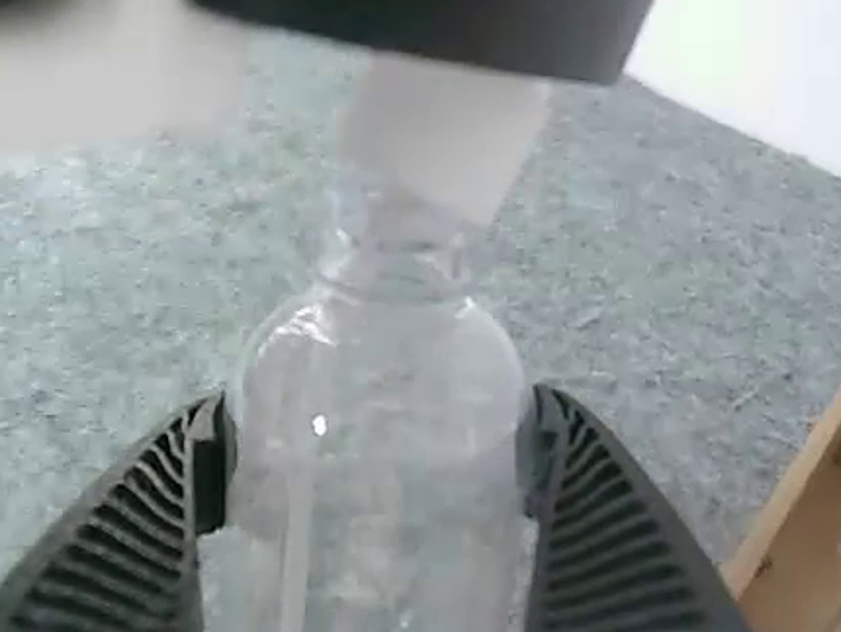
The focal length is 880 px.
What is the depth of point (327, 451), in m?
0.120
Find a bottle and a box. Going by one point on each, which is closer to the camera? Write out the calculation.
Bottle: pixel (380, 400), depth: about 11.9 cm
Box: pixel (787, 580), depth: about 25.1 cm
Depths: 11.9 < 25.1
Answer: bottle
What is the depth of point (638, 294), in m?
0.333
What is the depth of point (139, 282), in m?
0.322
